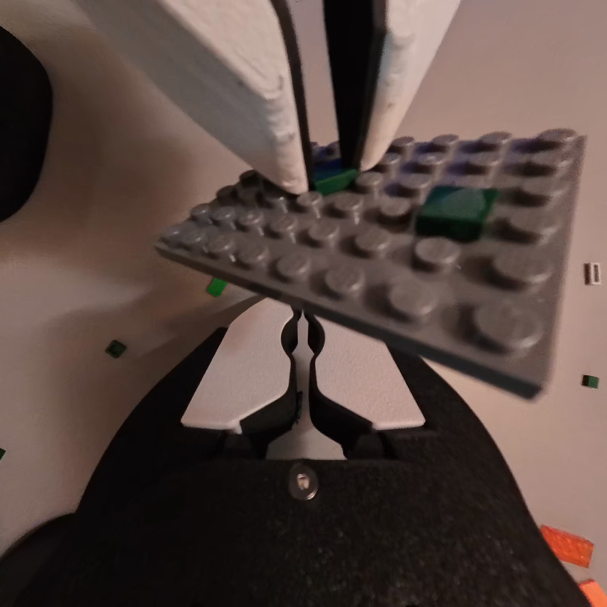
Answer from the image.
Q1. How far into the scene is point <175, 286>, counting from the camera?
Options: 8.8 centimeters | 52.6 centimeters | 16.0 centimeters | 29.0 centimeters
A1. 16.0 centimeters

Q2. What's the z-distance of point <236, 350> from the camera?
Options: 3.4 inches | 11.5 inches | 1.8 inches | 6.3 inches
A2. 3.4 inches

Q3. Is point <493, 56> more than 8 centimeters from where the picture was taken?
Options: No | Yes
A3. Yes

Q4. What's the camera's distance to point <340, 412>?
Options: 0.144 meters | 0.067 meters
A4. 0.067 meters

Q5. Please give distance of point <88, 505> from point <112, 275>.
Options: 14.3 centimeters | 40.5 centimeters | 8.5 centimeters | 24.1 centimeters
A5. 14.3 centimeters

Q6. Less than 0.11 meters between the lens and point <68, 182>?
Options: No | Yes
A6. No

